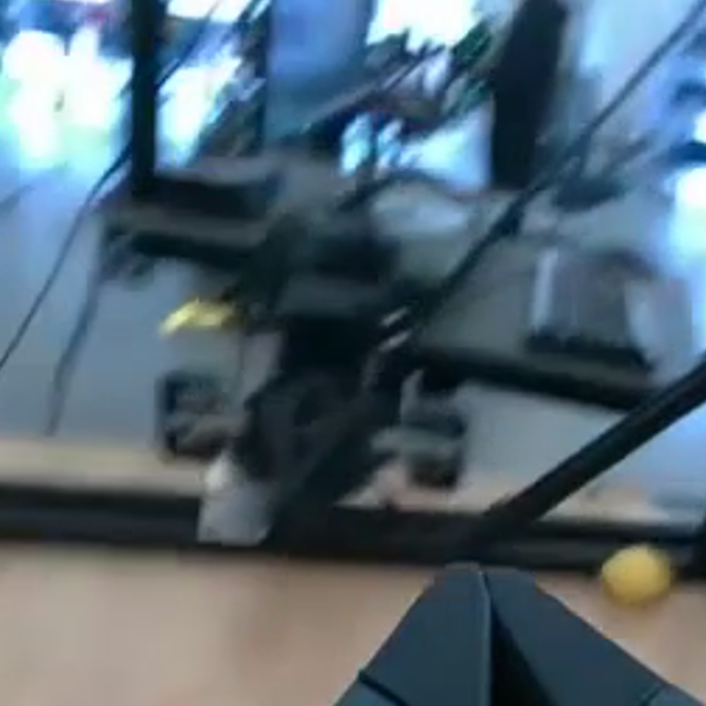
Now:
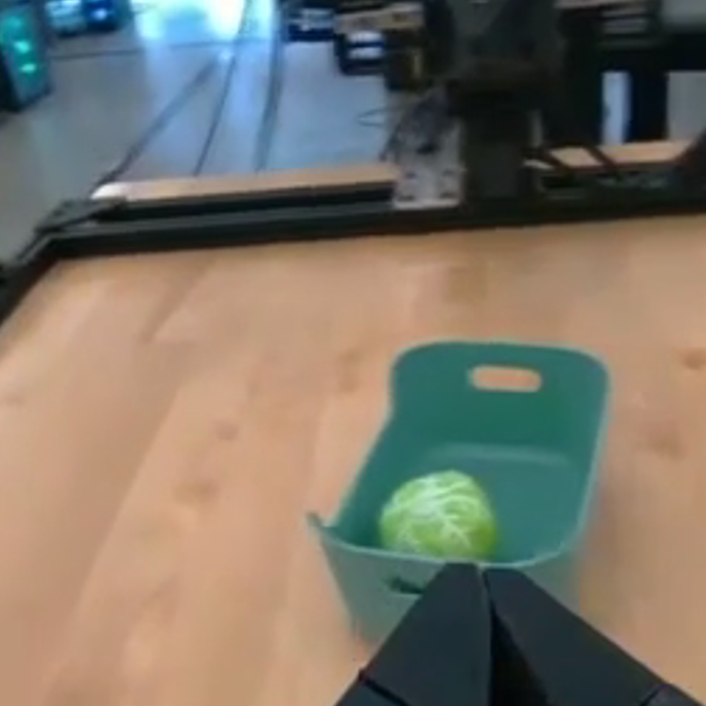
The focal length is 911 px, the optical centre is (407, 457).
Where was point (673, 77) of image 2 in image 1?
[468, 397]
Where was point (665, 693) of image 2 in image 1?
on the gripper
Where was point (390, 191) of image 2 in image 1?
[197, 512]
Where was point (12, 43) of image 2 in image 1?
out of view
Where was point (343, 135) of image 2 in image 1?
[141, 304]
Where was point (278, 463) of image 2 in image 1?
out of view
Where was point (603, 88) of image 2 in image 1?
[405, 387]
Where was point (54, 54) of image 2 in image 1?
out of view
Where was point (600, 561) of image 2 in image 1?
out of view
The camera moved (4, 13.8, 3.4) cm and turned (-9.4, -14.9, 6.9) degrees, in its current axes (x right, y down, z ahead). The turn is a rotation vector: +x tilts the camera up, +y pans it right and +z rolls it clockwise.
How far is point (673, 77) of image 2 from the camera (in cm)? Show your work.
Same point in image 1: (468, 397)
Lens distortion: small
With the camera's turn undone = (468, 397) rotated by (9.4, 14.9, -6.9) degrees = (703, 213)
Parallax in y = 213 − 77 = 136 px
Pixels from centre = 213 − 457 = -244 px
Depth = (focal length × move down − pixels from centre × move ahead) / parallax = (911 × 13.8 − (-244) × 3.4) / 136 = (12571.8 − (-829.6)) / 136 = 13401.4 / 136 = 98.5 cm
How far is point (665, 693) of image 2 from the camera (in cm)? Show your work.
Same point in image 1: it moves with the camera, so can't triangulate
Estimated depth ≈ 7.3 cm
